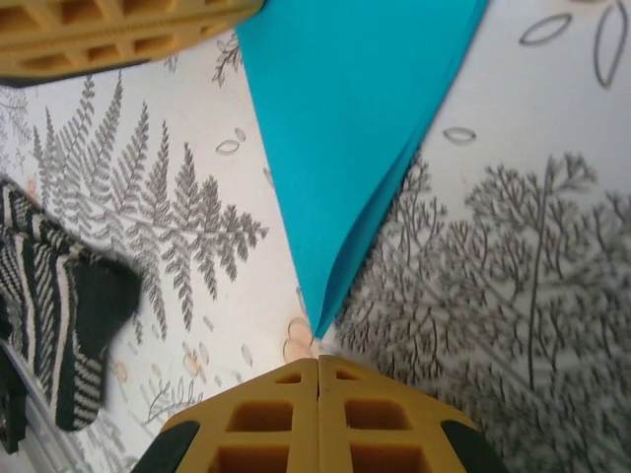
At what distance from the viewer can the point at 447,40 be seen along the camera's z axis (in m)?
0.067

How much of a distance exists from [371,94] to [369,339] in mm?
53

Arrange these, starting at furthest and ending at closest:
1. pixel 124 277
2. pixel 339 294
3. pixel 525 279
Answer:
pixel 124 277
pixel 339 294
pixel 525 279

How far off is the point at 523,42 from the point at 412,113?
2.0 centimetres

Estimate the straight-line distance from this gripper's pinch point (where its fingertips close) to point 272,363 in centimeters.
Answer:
2.1

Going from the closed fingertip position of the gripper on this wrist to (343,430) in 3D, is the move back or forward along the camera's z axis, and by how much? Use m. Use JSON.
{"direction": "back", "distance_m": 0.032}

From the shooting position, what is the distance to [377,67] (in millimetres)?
73

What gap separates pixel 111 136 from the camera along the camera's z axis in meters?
0.144

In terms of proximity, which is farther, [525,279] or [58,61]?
[58,61]

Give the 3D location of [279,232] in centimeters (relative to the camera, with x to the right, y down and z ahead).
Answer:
(-0.9, -0.1, 10.0)

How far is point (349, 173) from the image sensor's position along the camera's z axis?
3.15 inches

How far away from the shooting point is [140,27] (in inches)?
3.16

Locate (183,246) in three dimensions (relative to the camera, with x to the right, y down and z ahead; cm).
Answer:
(-4.3, 0.4, 12.7)

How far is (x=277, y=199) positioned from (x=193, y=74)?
49 mm

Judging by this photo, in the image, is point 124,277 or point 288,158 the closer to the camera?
point 288,158

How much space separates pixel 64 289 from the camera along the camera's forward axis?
166 mm

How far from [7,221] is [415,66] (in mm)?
240

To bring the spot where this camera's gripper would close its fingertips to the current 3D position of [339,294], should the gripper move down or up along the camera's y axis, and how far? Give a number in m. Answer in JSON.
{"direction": "up", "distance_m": 0.021}

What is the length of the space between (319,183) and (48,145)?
0.526ft

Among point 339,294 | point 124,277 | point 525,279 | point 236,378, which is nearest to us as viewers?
point 525,279

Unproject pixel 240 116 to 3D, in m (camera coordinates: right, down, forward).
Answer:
(-0.020, -0.031, 0.102)

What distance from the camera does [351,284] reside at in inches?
3.42

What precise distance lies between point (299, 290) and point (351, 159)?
0.123ft

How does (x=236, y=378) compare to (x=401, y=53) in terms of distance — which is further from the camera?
(x=236, y=378)

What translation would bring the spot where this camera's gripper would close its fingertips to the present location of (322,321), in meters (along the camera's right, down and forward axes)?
(0.001, -0.014, -0.002)

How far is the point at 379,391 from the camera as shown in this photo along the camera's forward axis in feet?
0.241

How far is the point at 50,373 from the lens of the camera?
7.20 inches
